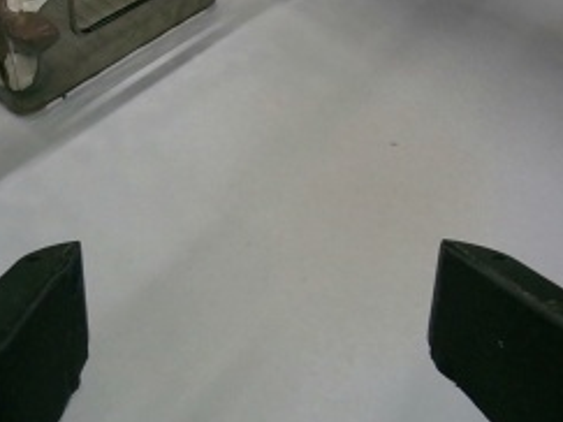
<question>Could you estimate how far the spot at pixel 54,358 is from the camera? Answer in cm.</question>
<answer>7.8 centimeters</answer>
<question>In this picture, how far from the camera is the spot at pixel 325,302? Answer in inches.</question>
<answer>8.7 inches</answer>
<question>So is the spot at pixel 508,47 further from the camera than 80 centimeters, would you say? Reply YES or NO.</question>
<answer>NO</answer>
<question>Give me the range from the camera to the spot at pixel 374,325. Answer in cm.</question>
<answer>22.3 centimeters</answer>
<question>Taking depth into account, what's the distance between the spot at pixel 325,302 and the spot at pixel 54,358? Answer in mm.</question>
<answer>156 millimeters</answer>
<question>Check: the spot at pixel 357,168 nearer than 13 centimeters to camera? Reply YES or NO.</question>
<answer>NO</answer>
